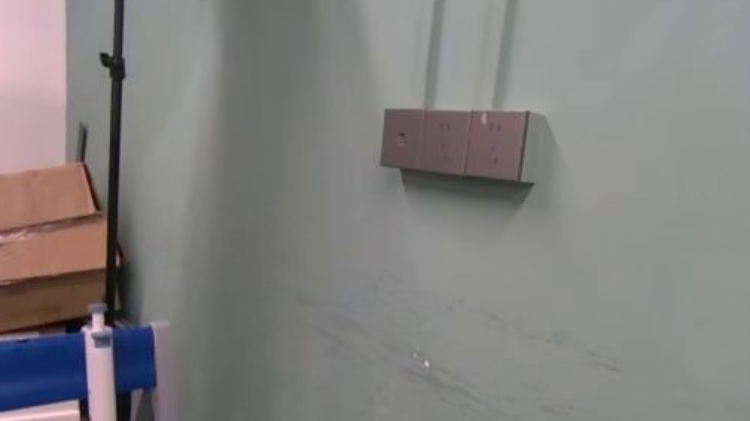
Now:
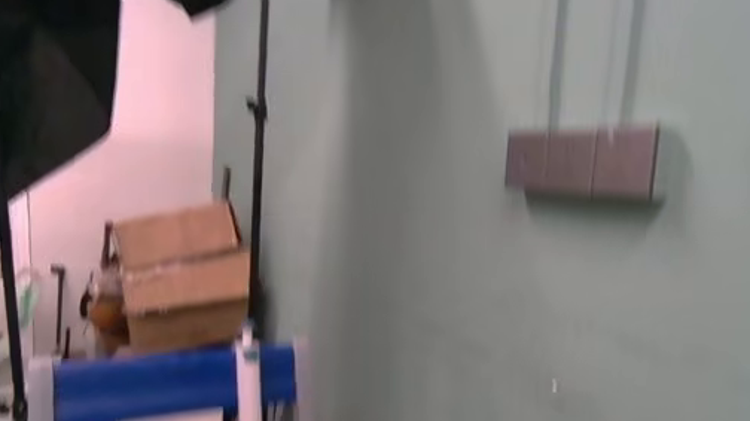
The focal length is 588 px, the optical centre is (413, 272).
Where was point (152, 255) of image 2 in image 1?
out of view
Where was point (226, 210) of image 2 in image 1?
[81, 172]
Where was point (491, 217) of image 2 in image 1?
[367, 194]
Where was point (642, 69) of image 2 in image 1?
[515, 54]
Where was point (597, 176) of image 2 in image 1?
[470, 158]
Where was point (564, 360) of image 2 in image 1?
[436, 338]
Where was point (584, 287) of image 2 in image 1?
[456, 267]
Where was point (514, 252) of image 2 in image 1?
[389, 229]
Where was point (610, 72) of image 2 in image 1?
[485, 54]
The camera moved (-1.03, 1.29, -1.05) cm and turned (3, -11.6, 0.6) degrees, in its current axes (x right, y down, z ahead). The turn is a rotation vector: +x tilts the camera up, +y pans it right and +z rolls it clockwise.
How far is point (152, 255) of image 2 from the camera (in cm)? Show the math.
Match in image 1: out of view, so can't triangulate
Estimated depth: about 178.2 cm
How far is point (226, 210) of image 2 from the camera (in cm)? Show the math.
Match in image 1: (81, 172)
Lens distortion: small
With the camera's turn undone = (81, 172) rotated by (-3, 11.6, -0.6) degrees = (225, 213)
Parallax in y = 213 - 210 = 3 px, too small to triangulate
Estimated depth: about 188.6 cm
